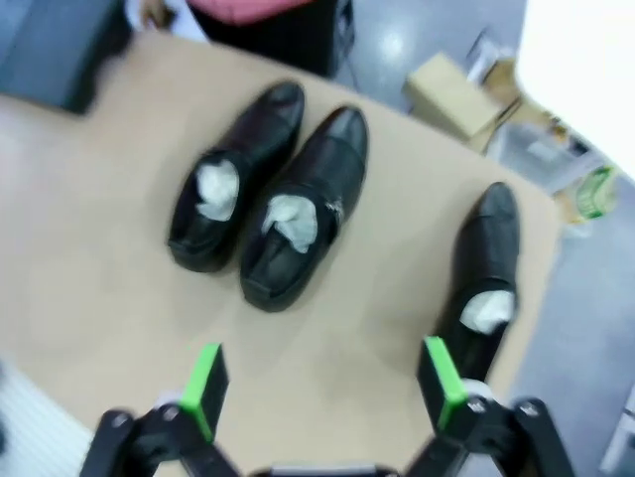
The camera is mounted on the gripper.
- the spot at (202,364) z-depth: 11.9 centimetres
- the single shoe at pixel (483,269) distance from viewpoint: 34.9 centimetres
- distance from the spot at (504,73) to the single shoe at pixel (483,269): 123.0 centimetres
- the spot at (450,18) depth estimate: 151.9 centimetres
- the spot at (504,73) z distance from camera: 118.2 centimetres
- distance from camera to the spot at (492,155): 130.3 centimetres
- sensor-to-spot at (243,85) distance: 47.4 centimetres
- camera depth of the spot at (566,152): 125.5 centimetres
